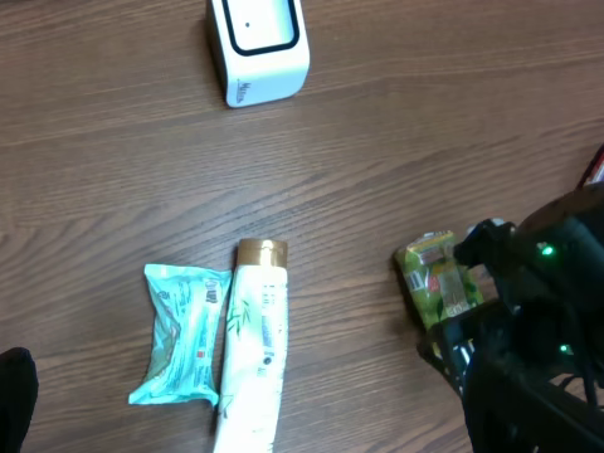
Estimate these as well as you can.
- Along the approach direction, how far must the gripper still advance to reach the green packet located at 441,283 (centimeters)?
- 27.2 centimetres
- How far to the side of the end effector does the teal packet located at 186,288 lie (centimeters)?
- 5.3 centimetres left
- how much to nudge the hand left or right for the white tube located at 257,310
Report lengths in centimeters.
- 1.3 centimetres right
- Is it a move to the right to line the TCP up with the green packet located at 441,283?
- yep
- Along the gripper's pointing direction, would the white tube lie beyond a 45 centimetres advance?
- nope
- 57 centimetres forward along the gripper axis — would that still leave it short of the teal packet located at 186,288?
- nope
